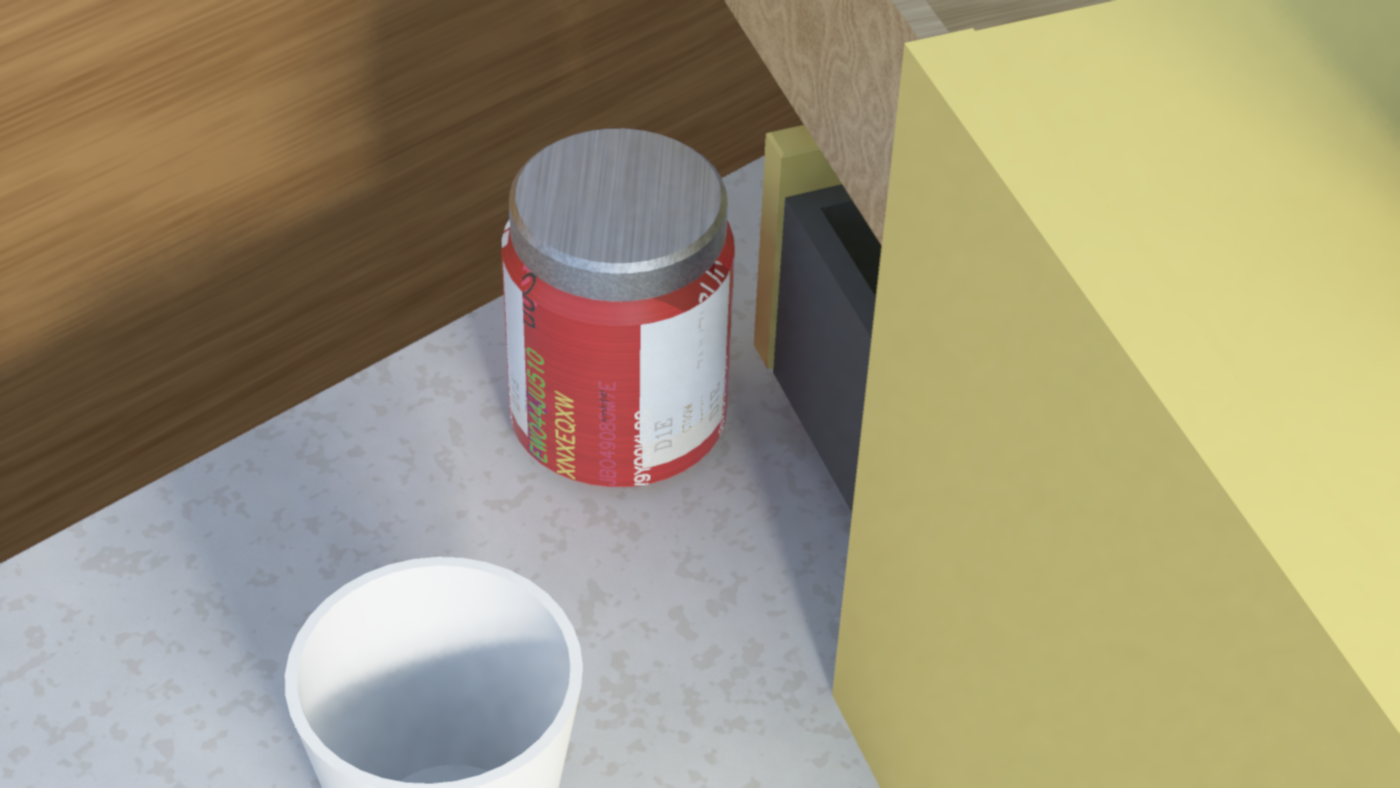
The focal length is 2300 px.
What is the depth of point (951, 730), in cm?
58.0
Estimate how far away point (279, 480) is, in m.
0.723
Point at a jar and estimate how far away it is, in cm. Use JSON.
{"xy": [618, 307], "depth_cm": 66.6}
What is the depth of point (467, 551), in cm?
70.4
